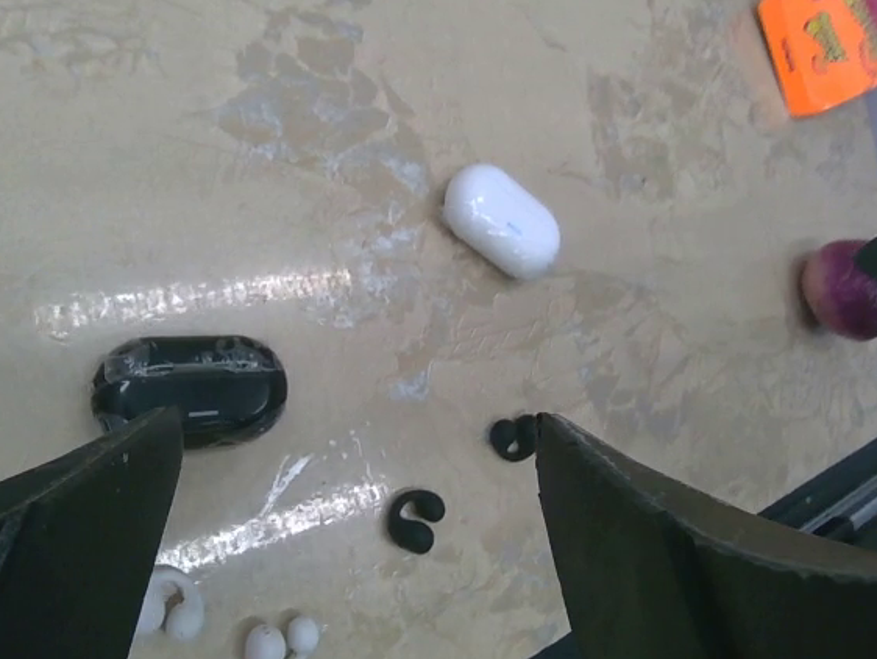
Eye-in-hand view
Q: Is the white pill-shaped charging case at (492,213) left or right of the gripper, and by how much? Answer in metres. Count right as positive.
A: 0.057
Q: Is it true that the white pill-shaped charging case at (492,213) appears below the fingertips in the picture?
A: no
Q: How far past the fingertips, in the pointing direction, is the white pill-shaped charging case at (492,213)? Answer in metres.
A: 0.146
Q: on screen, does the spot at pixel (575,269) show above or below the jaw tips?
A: above
